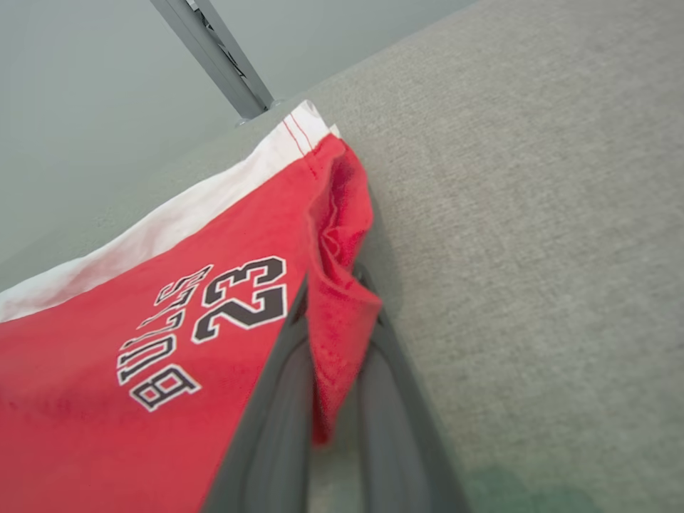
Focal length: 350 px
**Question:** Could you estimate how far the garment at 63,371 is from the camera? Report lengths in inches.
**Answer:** Around 5.2 inches

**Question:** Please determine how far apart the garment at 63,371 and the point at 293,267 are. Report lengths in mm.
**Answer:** Around 102 millimetres

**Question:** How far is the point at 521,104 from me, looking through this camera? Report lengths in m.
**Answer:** Around 0.151 metres

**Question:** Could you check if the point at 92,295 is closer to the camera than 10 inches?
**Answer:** Yes

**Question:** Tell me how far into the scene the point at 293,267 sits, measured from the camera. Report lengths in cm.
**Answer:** Around 11.9 centimetres

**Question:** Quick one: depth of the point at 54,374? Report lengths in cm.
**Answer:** Around 13.5 centimetres

